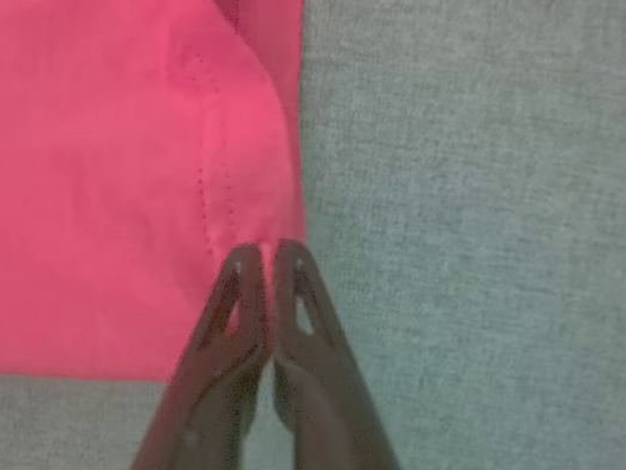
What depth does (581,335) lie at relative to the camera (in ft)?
0.496

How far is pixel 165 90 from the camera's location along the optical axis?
0.448 ft

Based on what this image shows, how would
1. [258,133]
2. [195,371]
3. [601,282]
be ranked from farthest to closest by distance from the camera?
[601,282]
[258,133]
[195,371]

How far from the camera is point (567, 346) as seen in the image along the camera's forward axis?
5.98 inches

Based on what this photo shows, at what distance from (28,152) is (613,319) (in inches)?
5.97

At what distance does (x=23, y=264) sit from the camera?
14.9cm

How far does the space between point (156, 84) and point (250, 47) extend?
2.5 cm

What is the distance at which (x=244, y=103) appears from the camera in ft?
0.428

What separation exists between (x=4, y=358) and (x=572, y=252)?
15.2 centimetres

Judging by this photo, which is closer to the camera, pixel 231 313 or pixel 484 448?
pixel 231 313

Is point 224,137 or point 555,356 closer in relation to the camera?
point 224,137

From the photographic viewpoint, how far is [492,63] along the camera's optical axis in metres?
0.145

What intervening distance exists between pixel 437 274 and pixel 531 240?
0.079 ft

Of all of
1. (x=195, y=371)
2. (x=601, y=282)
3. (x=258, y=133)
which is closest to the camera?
(x=195, y=371)

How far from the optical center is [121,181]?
138 millimetres

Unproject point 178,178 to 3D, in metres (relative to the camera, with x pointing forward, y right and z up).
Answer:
(0.135, -0.032, 0.013)

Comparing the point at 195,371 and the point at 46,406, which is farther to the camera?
the point at 46,406

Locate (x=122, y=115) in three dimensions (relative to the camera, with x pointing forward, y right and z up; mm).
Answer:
(138, -46, 29)

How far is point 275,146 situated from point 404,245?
0.045 meters

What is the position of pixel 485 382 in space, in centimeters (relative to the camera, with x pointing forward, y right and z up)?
(15.4, 4.4, -3.7)

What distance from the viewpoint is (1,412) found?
0.536 ft

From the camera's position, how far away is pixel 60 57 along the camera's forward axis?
5.48 inches

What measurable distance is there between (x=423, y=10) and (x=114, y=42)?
76mm
